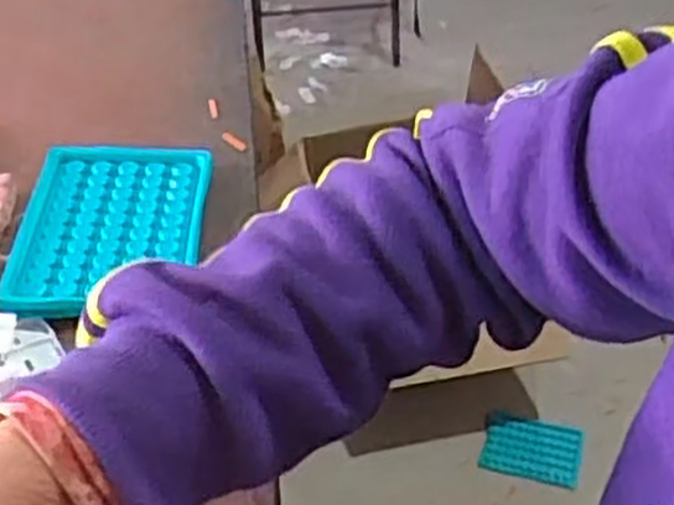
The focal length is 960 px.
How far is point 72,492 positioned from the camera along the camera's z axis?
27.8 cm

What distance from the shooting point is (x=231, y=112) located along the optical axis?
0.637 meters

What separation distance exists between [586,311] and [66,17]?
1.677 feet

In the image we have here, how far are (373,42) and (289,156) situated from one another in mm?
745

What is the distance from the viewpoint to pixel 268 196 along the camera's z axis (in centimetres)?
152.2

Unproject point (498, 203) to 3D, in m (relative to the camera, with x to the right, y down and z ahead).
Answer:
(0.060, -0.018, 0.353)

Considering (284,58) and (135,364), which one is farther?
(284,58)

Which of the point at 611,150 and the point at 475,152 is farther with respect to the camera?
the point at 475,152

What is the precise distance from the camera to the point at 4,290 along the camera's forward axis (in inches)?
19.58

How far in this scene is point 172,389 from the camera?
0.989ft

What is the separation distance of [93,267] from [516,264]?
25.1 centimetres

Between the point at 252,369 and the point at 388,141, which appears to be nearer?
the point at 252,369

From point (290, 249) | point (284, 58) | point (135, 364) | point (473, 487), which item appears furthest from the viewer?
point (284, 58)

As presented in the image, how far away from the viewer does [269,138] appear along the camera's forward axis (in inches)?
60.95

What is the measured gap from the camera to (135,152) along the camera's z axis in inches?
22.87

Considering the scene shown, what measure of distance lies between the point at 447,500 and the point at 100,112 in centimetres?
80.3

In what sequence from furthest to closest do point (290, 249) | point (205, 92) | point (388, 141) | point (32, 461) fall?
point (205, 92), point (388, 141), point (290, 249), point (32, 461)

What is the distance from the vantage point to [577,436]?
1.310 m

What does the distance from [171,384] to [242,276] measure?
2.01 inches

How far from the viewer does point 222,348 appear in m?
0.315

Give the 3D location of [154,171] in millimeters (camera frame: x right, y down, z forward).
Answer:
(-109, -48, 574)

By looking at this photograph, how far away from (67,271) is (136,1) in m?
0.315

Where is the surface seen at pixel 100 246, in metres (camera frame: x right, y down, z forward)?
(-0.128, -0.003, 0.522)
